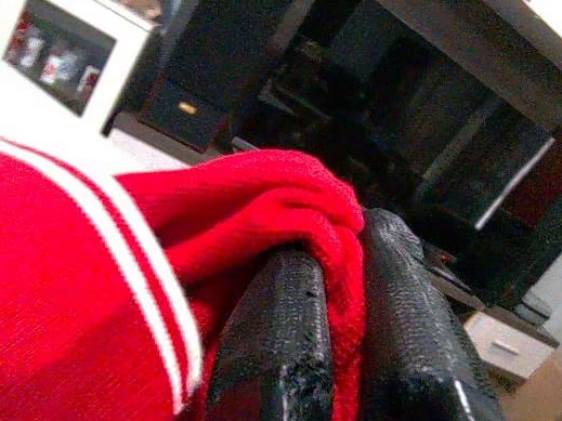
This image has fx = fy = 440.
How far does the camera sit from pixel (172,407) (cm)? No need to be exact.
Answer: 7 centimetres
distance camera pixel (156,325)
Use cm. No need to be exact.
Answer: 7 centimetres
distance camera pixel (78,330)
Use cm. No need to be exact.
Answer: 7 centimetres
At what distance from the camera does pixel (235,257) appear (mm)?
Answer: 80 millimetres
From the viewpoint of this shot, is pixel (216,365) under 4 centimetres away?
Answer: no
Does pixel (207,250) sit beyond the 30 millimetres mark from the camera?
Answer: yes
